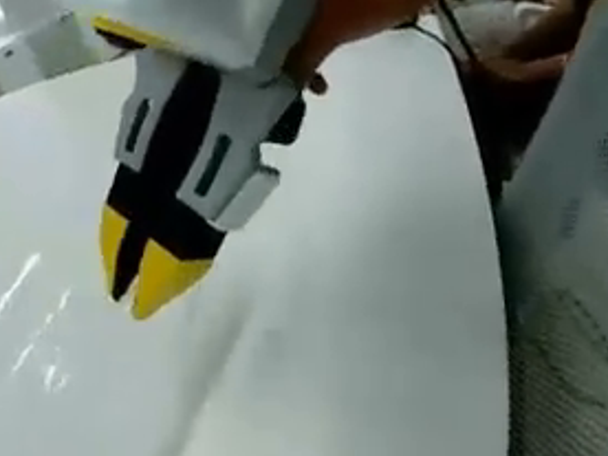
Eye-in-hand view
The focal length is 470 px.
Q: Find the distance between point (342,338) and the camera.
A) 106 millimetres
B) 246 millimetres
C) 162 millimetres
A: B
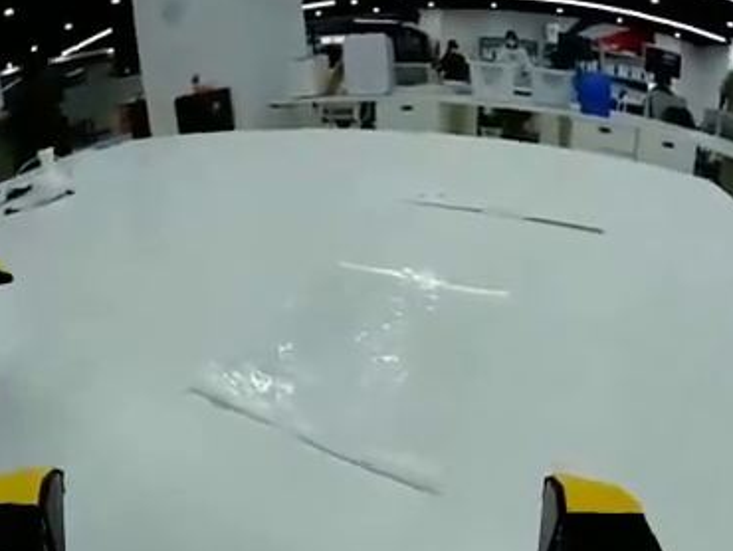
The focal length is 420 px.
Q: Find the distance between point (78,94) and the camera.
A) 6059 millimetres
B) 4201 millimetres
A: B
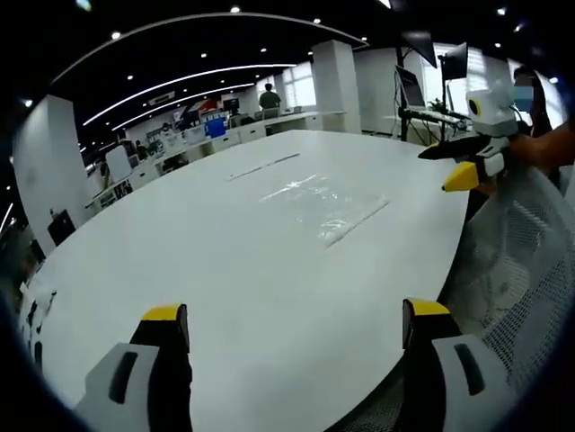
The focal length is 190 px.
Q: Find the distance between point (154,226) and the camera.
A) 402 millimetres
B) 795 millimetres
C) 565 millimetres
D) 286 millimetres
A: A
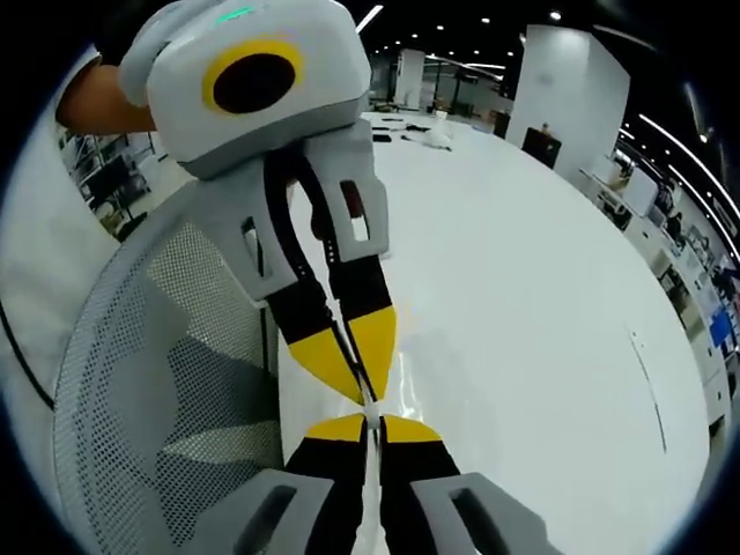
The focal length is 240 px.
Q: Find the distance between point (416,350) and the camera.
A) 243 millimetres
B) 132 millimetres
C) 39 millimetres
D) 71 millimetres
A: A
